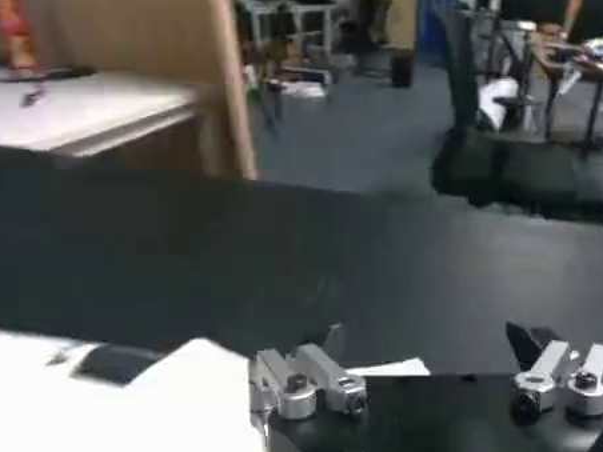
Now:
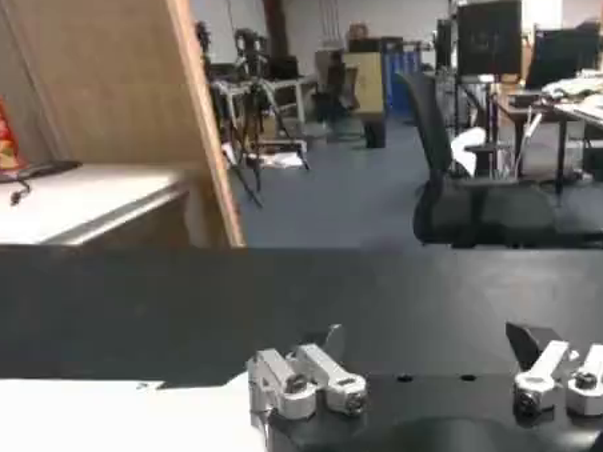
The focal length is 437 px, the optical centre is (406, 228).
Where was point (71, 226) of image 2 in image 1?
[81, 135]
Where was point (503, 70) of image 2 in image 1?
[546, 18]
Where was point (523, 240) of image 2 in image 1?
[540, 201]
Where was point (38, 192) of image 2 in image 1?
[50, 96]
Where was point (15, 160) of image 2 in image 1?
[32, 59]
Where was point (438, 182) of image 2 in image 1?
[461, 132]
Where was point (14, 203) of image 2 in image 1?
[24, 105]
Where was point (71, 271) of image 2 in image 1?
[75, 185]
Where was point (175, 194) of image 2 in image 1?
[190, 114]
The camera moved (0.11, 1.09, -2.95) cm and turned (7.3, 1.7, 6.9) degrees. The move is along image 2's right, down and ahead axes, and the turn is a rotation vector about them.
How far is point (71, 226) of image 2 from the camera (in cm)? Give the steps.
Same point in image 1: (81, 135)
Lens distortion: small
Corrected for the turn = (81, 135) rotated by (-7.3, -1.7, -6.9) degrees = (59, 231)
Parallax in x = 59 - 71 = -12 px
Pixels from centre = 59 - 406 = -347 px
Depth = (focal length * move right - pixels from centre * move ahead) / parallax = (437 * 0.11 - (-347) * (-2.95)) / (-12) = (48.07 - 1023.65) / (-12) = -975.58 / (-12) = 81.3 cm
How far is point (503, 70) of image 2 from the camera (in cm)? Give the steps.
Same point in image 1: (546, 18)
Lens distortion: small
Corrected for the turn = (546, 18) rotated by (-7.3, -1.7, -6.9) degrees = (504, 71)
Parallax in x = 504 - 503 = 1 px, too small to triangulate
Estimated depth: about 222.4 cm
